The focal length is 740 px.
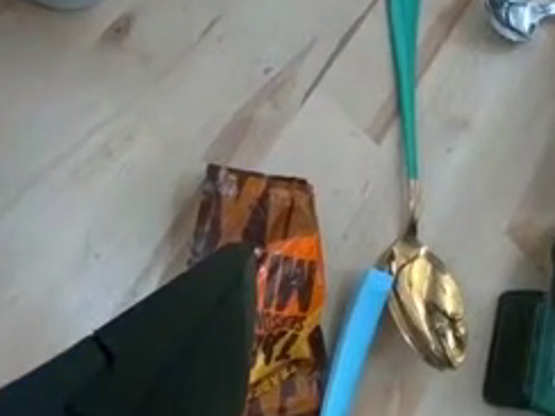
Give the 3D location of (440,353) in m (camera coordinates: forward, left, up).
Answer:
(0.327, -0.072, -0.064)

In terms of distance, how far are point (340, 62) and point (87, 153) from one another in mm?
130

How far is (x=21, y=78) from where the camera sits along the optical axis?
0.973 ft

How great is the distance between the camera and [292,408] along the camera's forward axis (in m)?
0.326

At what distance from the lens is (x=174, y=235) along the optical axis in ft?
1.036

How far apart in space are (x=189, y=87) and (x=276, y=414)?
146 millimetres

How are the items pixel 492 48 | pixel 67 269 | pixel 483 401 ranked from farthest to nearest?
1. pixel 492 48
2. pixel 483 401
3. pixel 67 269

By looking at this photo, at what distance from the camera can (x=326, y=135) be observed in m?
0.351

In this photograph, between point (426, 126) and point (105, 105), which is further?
point (426, 126)

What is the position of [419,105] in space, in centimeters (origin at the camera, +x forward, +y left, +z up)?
(37.6, -7.4, 5.3)

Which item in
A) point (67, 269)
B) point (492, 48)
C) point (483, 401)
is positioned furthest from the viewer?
point (492, 48)

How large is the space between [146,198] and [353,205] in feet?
0.326

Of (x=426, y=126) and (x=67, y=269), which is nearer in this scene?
(x=67, y=269)

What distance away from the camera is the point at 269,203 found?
29.2 centimetres

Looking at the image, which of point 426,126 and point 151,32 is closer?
point 151,32

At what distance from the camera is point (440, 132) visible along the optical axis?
380 mm

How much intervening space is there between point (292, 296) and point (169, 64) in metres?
0.113

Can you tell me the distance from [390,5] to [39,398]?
0.341 metres

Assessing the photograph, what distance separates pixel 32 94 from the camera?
298 millimetres

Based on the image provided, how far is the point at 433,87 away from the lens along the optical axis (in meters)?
0.382

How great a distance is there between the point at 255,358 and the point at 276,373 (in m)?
0.016

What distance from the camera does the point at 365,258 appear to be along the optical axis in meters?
0.353

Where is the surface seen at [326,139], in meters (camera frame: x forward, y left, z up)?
(0.351, -0.024, 0.033)
